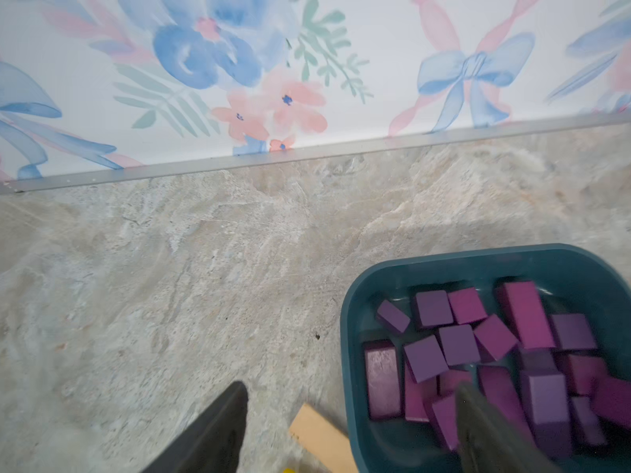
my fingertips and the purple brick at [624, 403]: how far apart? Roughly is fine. 230 mm away.
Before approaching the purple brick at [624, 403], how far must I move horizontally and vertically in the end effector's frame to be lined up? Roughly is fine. Move 199 mm to the right and 99 mm down.
